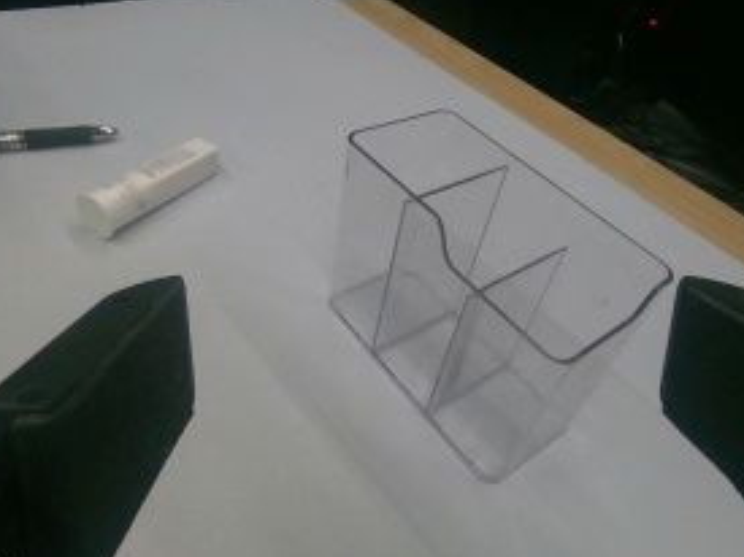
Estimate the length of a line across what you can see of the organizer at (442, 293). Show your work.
Real size ≈ 11.2 cm
Edge pixels: (390, 374), (536, 173)
Size in pixels = sqrt((536 - 390)^2 + (374 - 173)^2) = 248 px
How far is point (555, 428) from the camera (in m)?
0.249
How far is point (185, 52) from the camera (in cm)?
49.6
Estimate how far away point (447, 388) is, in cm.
24.5
